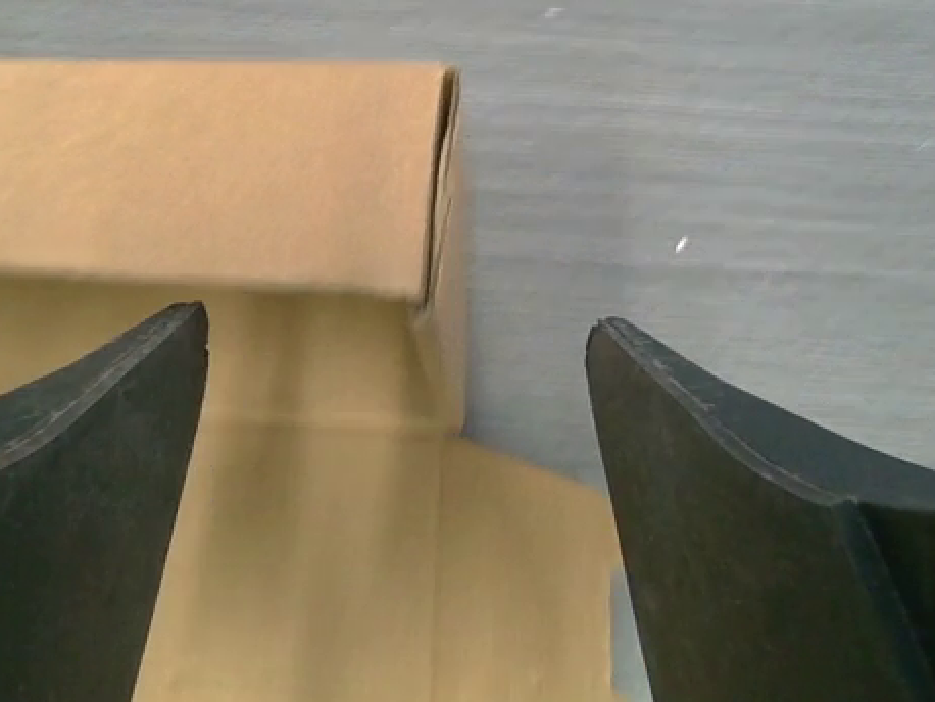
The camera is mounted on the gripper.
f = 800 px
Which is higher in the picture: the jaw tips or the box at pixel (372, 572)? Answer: the jaw tips
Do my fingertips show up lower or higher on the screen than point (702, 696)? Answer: higher
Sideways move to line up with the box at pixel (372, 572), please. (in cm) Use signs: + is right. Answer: -0.7
